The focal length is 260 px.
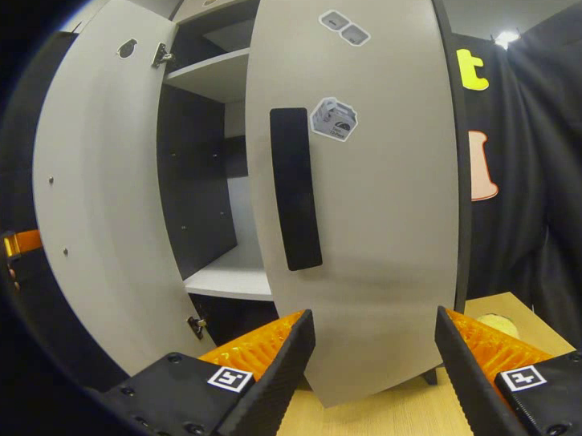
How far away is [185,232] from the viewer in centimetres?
48.8

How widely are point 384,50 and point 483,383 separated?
0.343 m

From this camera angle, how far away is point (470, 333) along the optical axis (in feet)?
0.295

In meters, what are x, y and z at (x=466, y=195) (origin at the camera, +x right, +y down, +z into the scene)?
(0.221, -0.032, 0.271)

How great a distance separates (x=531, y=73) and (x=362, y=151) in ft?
3.809

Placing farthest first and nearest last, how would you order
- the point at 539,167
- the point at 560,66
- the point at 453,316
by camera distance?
the point at 539,167
the point at 560,66
the point at 453,316

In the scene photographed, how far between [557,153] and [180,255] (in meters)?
1.256

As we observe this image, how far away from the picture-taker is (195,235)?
52.2 centimetres

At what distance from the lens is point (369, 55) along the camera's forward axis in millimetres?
226

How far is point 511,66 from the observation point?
0.684 metres

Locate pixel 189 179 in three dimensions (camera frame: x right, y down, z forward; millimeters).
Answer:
(-220, -84, 509)

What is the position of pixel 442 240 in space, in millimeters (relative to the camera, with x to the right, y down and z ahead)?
(190, 35, 284)

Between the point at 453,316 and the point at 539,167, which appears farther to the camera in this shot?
the point at 539,167

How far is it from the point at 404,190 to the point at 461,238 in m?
0.119

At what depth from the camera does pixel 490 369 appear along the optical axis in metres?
0.059

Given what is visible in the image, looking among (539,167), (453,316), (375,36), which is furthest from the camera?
(539,167)

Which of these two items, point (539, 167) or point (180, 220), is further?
point (539, 167)

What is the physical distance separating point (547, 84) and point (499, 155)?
452 mm

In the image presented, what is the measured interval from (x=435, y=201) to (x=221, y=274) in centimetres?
41.5

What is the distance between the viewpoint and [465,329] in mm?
94

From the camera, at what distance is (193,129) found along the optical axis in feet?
1.647

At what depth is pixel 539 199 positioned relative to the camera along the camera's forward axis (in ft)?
2.200

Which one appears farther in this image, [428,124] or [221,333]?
[221,333]
